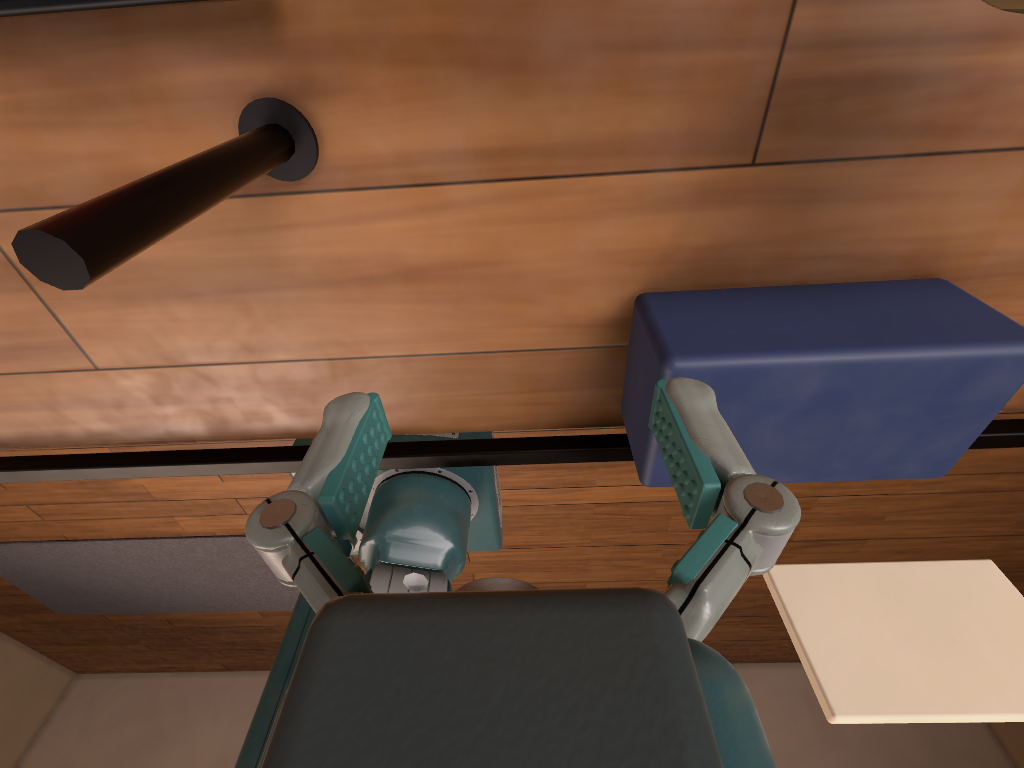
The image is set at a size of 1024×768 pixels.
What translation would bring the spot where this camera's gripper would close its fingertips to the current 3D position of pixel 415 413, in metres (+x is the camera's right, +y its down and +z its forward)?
(-0.089, 0.021, 0.288)

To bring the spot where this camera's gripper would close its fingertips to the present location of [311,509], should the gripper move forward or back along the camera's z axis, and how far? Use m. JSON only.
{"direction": "back", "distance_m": 0.032}

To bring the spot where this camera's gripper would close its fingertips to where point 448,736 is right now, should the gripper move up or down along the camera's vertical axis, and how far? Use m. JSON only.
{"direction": "down", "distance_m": 0.018}

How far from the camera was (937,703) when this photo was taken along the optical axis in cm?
35.7

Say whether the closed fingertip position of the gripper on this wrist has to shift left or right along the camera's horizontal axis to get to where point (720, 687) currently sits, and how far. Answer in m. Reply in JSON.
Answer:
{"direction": "right", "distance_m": 0.022}

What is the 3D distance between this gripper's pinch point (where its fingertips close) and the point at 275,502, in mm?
60

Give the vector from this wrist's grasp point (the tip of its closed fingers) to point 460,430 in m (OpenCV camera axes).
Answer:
(-0.050, 0.038, 0.303)

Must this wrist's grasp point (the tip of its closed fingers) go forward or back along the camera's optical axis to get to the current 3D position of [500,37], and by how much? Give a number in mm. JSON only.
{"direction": "forward", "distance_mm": 117}

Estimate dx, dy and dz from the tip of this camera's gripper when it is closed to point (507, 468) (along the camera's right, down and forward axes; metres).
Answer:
(-0.020, 0.352, 1.783)

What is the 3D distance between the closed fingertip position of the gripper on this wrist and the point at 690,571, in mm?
59

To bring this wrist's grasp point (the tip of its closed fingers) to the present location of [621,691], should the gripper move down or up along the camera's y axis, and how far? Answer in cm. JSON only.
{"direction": "down", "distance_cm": 1.6}

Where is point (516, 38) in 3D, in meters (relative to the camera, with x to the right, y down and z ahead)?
(0.002, -0.182, 0.237)

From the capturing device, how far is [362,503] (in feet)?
0.34

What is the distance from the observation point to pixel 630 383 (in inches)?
13.75

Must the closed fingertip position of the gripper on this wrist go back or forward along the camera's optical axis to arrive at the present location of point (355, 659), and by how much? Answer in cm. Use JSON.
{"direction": "back", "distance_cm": 8.5}

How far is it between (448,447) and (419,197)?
222 mm

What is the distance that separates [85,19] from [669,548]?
251.3 cm

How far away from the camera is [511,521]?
2146 mm

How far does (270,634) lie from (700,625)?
12.136 feet

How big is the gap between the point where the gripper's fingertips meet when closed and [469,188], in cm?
21.1
